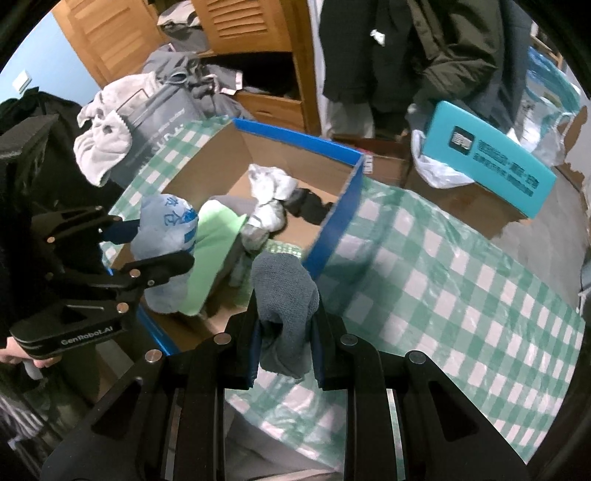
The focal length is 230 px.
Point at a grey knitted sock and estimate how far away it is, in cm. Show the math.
Pixel: (288, 298)
Edge pixels: (259, 317), (315, 311)
Size in the image = √((315 - 259)² + (317 - 311)²) = 56 px
Physical size ≈ 2.5 cm
Distance = focal length × physical size / size in the image = 230 × 2.5 / 56 = 10.3 cm
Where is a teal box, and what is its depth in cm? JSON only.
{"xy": [460, 141], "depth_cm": 33.2}
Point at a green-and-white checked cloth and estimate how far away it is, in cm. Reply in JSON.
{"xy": [409, 278], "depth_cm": 27.4}
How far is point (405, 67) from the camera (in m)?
0.346
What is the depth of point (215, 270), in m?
0.284
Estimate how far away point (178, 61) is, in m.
0.590
